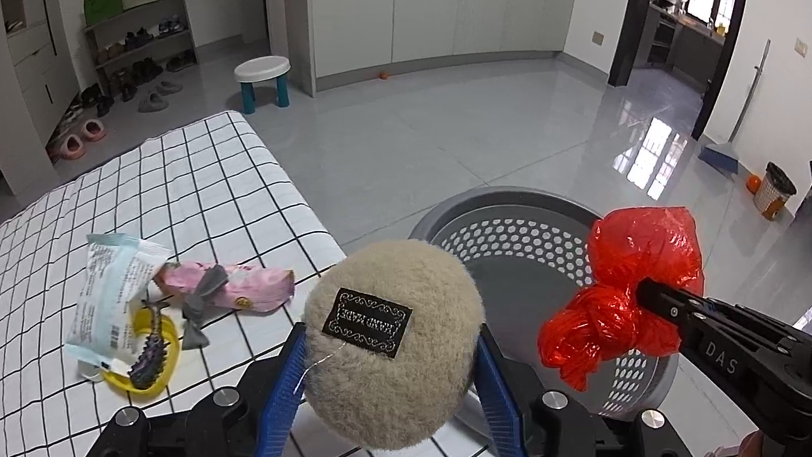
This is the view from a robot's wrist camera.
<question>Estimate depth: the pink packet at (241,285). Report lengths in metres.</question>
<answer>about 0.252 m</answer>
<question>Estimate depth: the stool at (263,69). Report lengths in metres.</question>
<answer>about 1.300 m</answer>
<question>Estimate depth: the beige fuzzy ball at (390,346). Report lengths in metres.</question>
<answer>about 0.097 m</answer>
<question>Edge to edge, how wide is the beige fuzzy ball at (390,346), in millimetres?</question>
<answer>about 53 mm</answer>
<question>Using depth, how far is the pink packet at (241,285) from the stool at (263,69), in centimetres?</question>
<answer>about 136.8 cm</answer>
